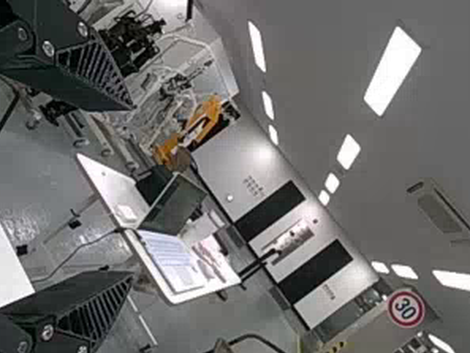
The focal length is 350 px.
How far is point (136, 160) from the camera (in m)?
4.847
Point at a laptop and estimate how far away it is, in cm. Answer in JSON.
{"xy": [181, 198], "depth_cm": 124.8}
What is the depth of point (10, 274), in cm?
44.2
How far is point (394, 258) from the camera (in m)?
6.967
